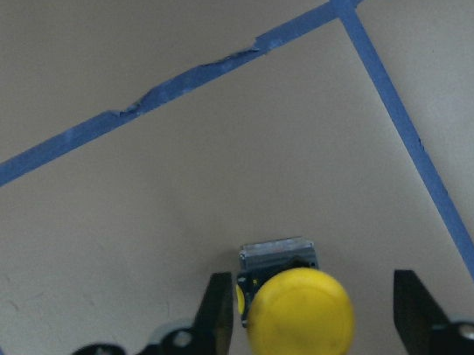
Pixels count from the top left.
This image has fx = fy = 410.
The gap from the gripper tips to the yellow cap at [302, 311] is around 0.024 meters.
